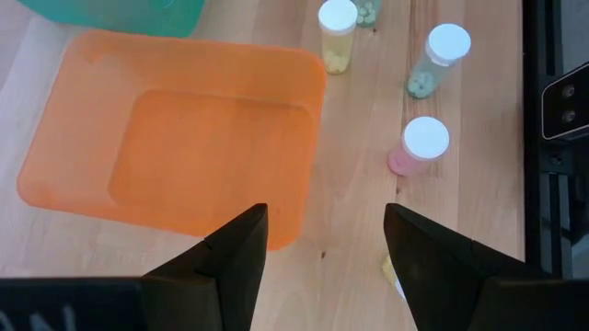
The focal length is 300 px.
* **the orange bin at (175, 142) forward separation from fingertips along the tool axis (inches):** 6.1
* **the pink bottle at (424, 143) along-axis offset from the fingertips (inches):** 3.0
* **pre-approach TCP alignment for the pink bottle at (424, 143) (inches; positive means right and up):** [+2.6, +0.3]
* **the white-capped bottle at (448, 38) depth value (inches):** 7.6
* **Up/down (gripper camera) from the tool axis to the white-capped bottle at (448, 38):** up
